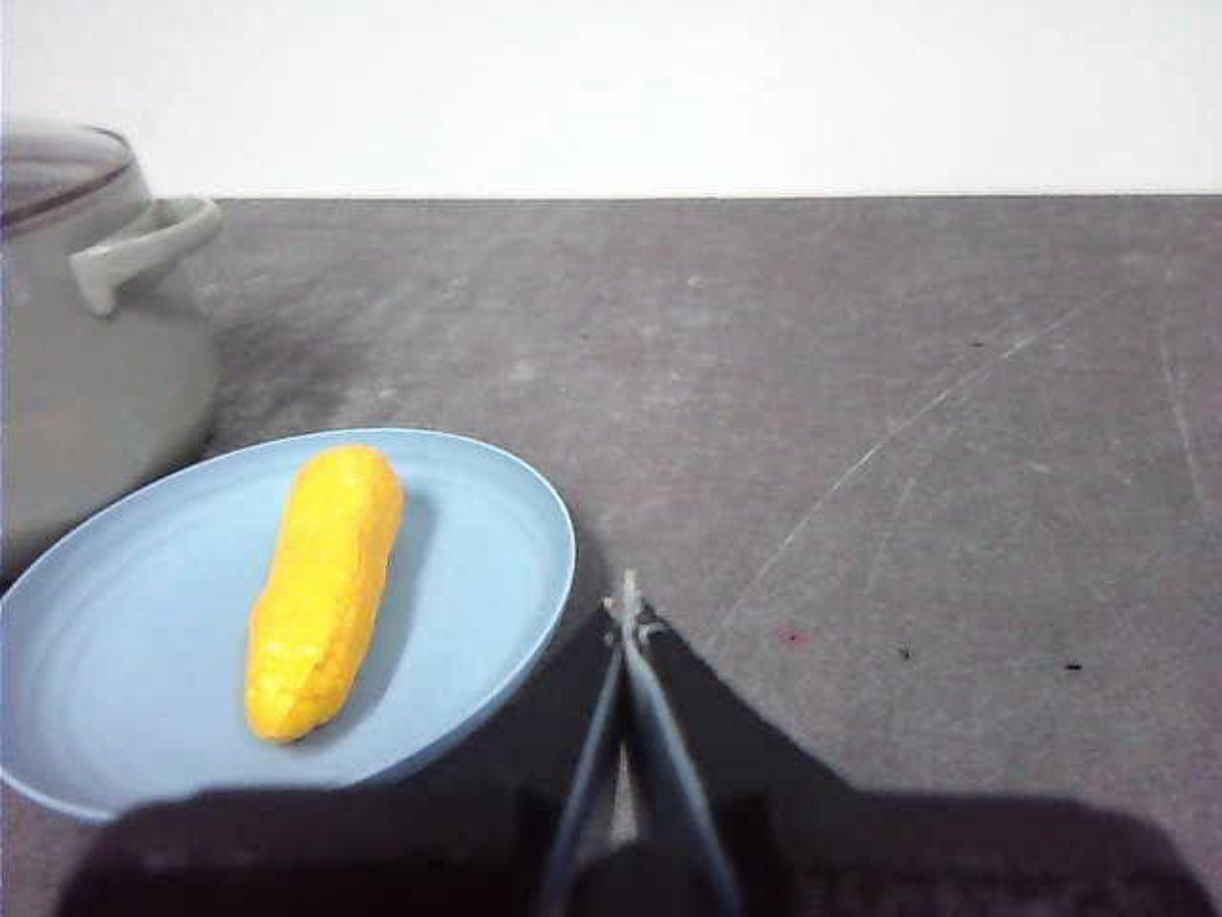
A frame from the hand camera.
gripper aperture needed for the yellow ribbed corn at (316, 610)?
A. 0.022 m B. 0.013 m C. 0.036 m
C
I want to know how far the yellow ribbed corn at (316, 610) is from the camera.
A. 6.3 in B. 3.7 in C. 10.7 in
C
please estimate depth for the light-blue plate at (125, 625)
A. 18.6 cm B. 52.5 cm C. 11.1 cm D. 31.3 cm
D
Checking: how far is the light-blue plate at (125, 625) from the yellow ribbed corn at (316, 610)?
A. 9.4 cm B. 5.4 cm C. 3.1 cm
A
